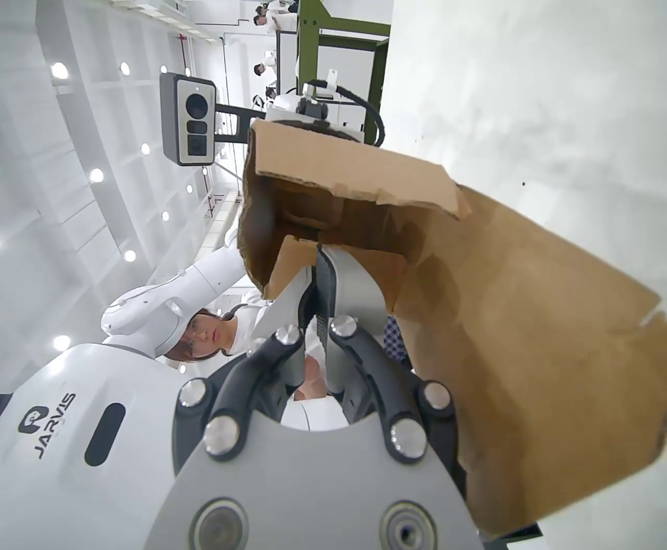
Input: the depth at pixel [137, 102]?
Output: That's 434.5cm.
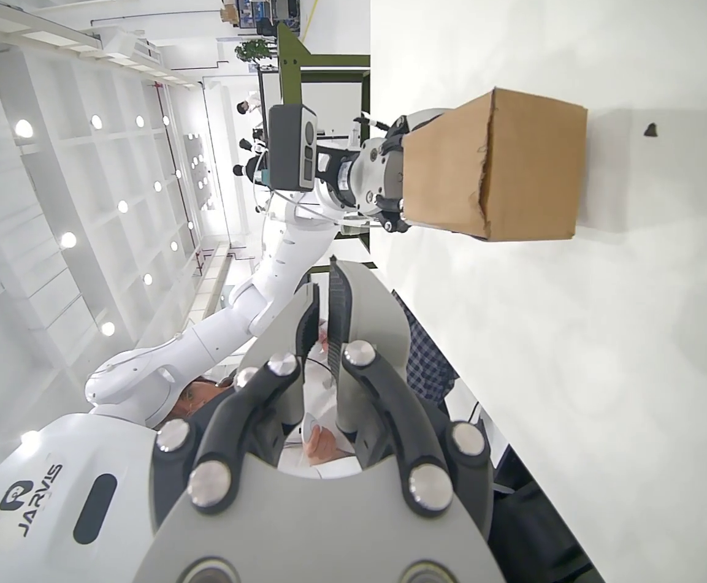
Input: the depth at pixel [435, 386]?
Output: That's 77.4cm.
